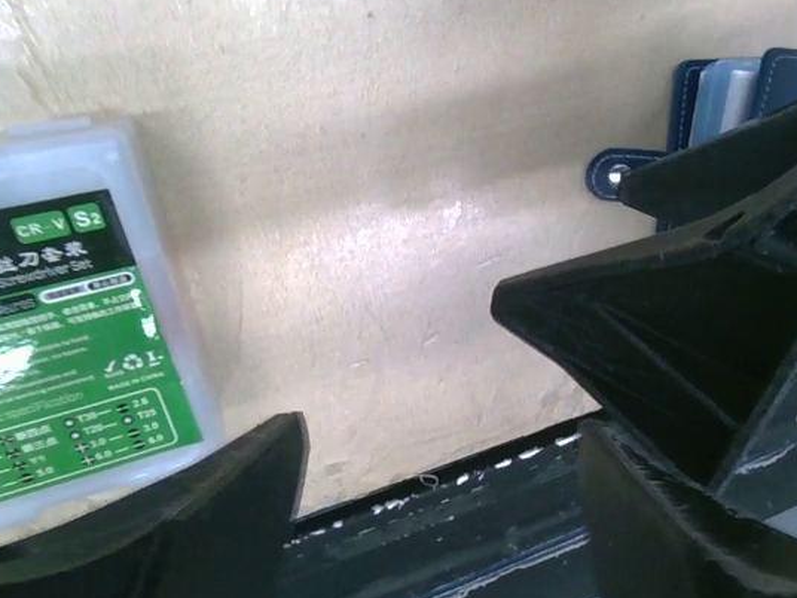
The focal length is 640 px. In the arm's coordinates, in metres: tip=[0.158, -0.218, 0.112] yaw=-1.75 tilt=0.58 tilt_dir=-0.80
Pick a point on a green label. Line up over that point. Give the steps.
Green label: pixel (6, 378)
Spot straight below the gripper: (349, 292)
Offset right in the picture ~ -0.100 m
Offset up in the picture ~ 0.000 m
Picture right, in the arm's axes = (cos(yaw), sin(yaw)) = (cos(-1.75), sin(-1.75)) = (-0.178, -0.984)
Picture up, in the arm's axes = (-sin(yaw), cos(yaw)) = (0.984, -0.178)
Move = offset right * picture right + offset up * picture up = -0.100 * (-0.178, -0.984) + 0.000 * (0.984, -0.178) = (0.018, 0.098) m
New position = tip + move = (0.158, -0.218) + (0.018, 0.098) = (0.176, -0.120) m
Length of the move = sqrt(0.018**2 + 0.098**2) = 0.100 m
Lined up before the move (within 0.02 m)? 0.100 >= 0.02, so no
